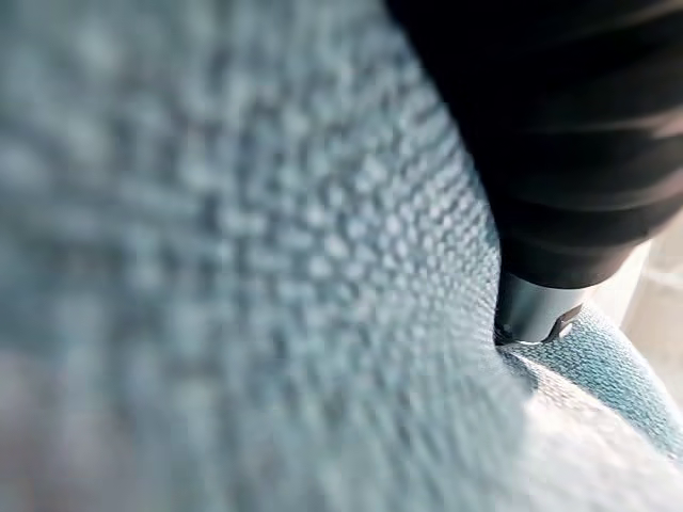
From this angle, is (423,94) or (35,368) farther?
(423,94)

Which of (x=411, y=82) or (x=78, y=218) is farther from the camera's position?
(x=411, y=82)

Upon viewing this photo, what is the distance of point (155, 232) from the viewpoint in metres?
0.047

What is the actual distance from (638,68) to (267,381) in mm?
72

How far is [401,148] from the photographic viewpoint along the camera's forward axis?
0.066 metres

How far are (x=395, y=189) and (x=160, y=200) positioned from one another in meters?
0.042

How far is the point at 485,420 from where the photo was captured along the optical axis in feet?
0.247

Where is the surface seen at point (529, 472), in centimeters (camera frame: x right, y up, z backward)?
(3.9, -4.3, -7.3)

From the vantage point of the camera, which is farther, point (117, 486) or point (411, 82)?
point (411, 82)

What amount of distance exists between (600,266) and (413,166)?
0.151 ft

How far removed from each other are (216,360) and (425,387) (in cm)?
4.2

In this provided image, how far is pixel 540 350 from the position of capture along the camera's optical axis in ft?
0.337

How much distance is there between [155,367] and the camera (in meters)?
0.047

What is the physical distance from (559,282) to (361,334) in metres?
0.052

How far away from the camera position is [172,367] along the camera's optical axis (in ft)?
0.155

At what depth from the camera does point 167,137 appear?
0.154 ft

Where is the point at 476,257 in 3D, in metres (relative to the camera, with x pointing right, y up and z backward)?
(0.033, 0.005, -0.088)

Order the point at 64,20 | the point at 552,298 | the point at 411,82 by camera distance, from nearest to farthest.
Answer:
the point at 64,20
the point at 411,82
the point at 552,298

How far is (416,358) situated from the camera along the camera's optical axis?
69 mm

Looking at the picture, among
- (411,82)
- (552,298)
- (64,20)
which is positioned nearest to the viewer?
(64,20)

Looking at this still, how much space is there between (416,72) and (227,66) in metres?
0.034

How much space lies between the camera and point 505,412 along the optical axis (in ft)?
0.263

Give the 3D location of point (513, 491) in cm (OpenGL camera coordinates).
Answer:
(3.4, -4.4, -6.8)
